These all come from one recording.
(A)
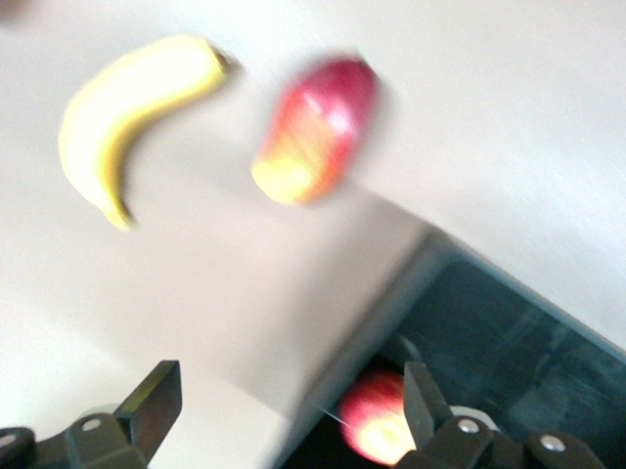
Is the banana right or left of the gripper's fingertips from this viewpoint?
left
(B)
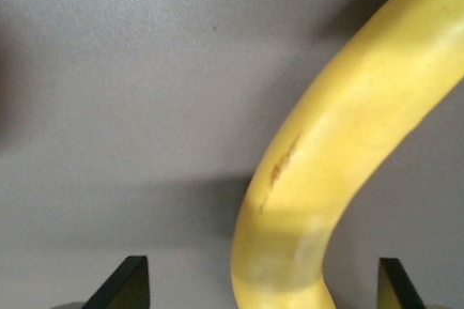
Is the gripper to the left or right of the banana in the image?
left
